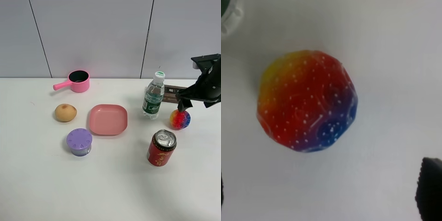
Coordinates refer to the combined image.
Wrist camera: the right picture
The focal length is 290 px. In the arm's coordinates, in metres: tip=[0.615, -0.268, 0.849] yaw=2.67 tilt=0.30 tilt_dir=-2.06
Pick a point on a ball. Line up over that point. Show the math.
Ball: pixel (307, 101)
Where the gripper would land: (320, 150)
Offset right in the picture ≈ -0.007 m
Offset up in the picture ≈ 0.031 m
Picture right, in the arm's axes = (cos(yaw), sin(yaw)) = (cos(2.67), sin(2.67)) = (-0.891, 0.454)
Picture up, in the arm's axes = (-sin(yaw), cos(yaw)) = (-0.454, -0.891)
Move = offset right * picture right + offset up * picture up = -0.007 * (-0.891, 0.454) + 0.031 * (-0.454, -0.891) = (-0.008, -0.031) m
New position = tip + move = (0.615, -0.268) + (-0.008, -0.031) = (0.607, -0.299) m
Length of the move = sqrt((-0.008)^2 + (-0.031)^2) = 0.032 m
Lined up before the move (within 0.02 m)? 0.032 >= 0.02, so no
